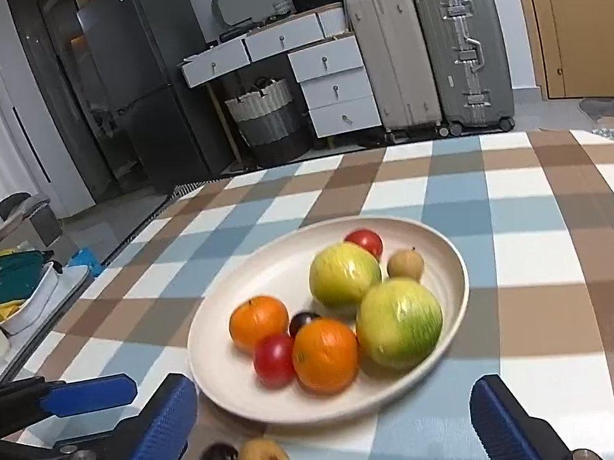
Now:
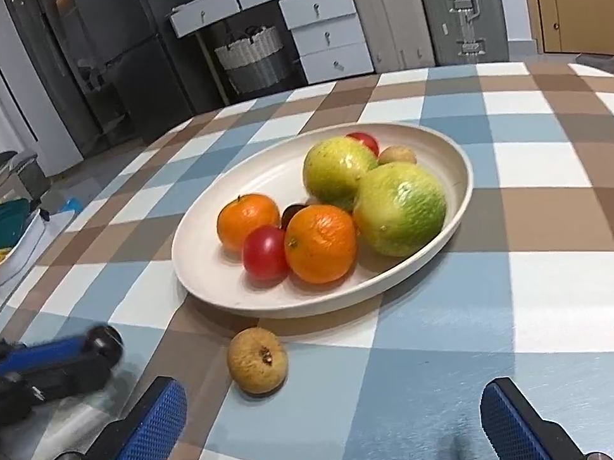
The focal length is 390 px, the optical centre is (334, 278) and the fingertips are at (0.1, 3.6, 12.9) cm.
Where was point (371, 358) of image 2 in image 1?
out of view
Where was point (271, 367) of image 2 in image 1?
out of view
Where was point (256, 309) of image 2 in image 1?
[265, 419]
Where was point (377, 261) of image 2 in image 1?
[377, 369]
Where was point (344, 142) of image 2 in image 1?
[348, 250]
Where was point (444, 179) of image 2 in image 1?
[443, 281]
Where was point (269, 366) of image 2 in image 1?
out of view
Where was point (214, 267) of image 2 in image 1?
[227, 364]
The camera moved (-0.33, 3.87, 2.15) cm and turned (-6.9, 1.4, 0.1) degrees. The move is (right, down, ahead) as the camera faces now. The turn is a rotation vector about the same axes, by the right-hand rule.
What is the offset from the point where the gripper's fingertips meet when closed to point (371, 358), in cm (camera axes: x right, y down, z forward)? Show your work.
Same point in image 1: out of view, so can't triangulate
Depth ≈ 19.0 cm
Right of the camera = (x − centre x) × depth ÷ focal length = (371 − 334) × 19.0 ÷ 390 = 1.8 cm
Down from the camera = (y − centre y) × depth ÷ focal length = (358 − 278) × 19.0 ÷ 390 = 3.9 cm
From the fingertips = (right, down, depth) − fingertips = (1.8, 3.9, 19.0) − (0.1, 3.6, 12.9) = (1.7, 0.3, 6.1) cm
Is that point where the fingertips would close? no
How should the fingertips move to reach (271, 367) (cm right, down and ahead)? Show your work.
Same point in image 1: out of view, so can't triangulate
Depth ≈ 17.9 cm
Right of the camera ≈ -3.0 cm
Down from the camera ≈ 4.2 cm
From the fingertips = (right, down, depth) − fingertips = (-3.0, 4.2, 17.9) − (0.1, 3.6, 12.9) = (-3.1, 0.6, 5.0) cm
Is that point where the fingertips would close? no
